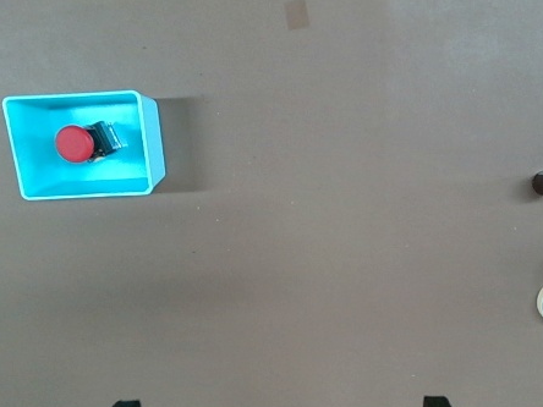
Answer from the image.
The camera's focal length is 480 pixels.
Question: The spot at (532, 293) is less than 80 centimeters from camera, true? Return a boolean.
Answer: True

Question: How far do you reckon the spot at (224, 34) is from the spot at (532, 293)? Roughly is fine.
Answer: The actual distance between the spot at (224, 34) and the spot at (532, 293) is close to 49 centimeters.

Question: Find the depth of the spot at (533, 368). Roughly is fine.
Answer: The estimated depth of the spot at (533, 368) from the camera is 59 centimeters.

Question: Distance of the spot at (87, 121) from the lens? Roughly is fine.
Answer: From the viewpoint of this photo, the spot at (87, 121) is 58 centimeters away.

